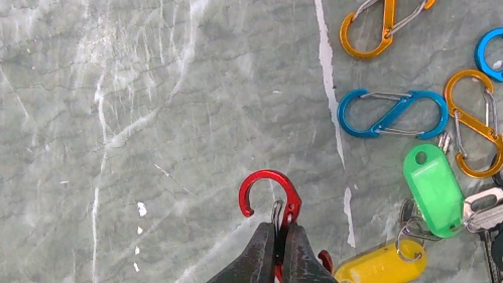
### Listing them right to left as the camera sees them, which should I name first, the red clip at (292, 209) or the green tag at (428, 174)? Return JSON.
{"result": "the green tag"}

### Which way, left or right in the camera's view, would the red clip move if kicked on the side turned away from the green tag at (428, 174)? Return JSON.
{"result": "right"}

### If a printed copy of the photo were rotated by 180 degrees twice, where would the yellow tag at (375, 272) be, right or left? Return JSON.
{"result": "right"}

